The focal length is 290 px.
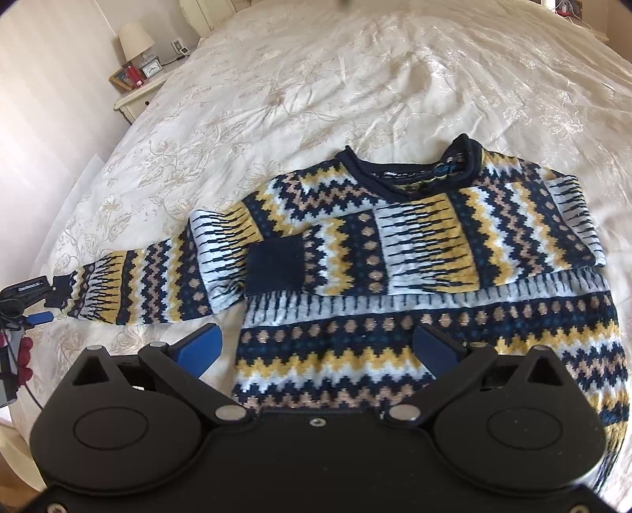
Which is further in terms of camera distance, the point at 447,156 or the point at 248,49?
the point at 248,49

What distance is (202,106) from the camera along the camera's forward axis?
576mm

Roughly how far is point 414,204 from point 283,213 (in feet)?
0.502

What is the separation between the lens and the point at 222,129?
0.492 metres

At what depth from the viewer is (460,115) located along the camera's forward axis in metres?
0.367

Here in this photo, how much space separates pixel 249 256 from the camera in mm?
319

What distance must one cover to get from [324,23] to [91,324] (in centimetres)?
104.6

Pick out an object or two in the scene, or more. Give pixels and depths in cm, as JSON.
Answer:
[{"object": "outstretched sleeve", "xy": [150, 284], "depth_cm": 33.2}, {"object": "bed", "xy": [355, 79], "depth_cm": 49.2}]

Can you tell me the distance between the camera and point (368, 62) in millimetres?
527

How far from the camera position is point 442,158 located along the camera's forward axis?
335 millimetres

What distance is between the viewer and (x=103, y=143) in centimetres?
118.5

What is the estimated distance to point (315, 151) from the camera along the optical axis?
1.275ft

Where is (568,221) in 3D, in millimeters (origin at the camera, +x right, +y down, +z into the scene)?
(292, -45, 251)

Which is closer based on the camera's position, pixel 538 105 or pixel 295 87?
pixel 538 105

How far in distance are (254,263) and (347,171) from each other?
6.27 inches

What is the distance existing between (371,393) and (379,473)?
0.612 ft

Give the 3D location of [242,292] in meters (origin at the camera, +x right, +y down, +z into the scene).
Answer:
(-0.084, 0.035, 0.312)
